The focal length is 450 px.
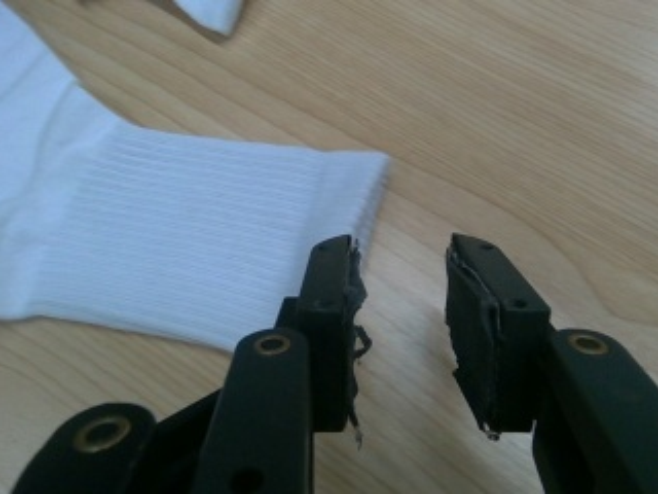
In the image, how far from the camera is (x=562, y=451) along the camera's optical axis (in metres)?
0.065

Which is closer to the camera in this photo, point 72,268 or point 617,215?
point 617,215

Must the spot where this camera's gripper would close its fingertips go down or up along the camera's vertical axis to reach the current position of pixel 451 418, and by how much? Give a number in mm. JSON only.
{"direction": "down", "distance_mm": 39}

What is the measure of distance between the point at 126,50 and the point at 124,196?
75 mm

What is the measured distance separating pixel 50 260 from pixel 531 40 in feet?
0.629

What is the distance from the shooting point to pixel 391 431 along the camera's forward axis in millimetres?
118

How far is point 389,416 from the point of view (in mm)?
120

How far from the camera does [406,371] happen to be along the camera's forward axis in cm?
12.4

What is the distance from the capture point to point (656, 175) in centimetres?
13.6

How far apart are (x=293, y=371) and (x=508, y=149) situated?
119 mm

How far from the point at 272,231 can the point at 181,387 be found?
0.177 feet

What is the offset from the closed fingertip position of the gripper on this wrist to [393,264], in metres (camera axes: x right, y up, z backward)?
(0.003, 0.001, -0.026)

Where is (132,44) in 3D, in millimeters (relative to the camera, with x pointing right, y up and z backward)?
(-84, 87, -198)

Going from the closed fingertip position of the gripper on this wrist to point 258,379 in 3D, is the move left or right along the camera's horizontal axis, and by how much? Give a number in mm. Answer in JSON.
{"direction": "left", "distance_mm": 27}

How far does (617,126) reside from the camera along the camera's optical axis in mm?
146

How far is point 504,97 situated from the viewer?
0.517 ft

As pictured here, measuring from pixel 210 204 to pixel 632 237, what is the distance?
13.6 cm

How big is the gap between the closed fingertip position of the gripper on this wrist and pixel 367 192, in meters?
0.037

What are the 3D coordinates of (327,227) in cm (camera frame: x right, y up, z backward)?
(0.0, 0.6, -13.9)

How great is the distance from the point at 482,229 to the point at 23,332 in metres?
0.148

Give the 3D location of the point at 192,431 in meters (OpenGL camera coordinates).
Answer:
(-0.019, -0.026, -0.065)

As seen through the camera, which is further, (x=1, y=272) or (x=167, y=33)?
(x=167, y=33)

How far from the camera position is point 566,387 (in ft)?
0.201

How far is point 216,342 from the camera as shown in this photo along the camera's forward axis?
0.443ft

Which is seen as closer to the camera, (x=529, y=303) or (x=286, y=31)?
(x=529, y=303)

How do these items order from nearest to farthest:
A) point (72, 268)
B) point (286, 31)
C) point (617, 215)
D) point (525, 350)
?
point (525, 350), point (617, 215), point (72, 268), point (286, 31)

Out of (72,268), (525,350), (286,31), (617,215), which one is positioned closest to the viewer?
(525,350)
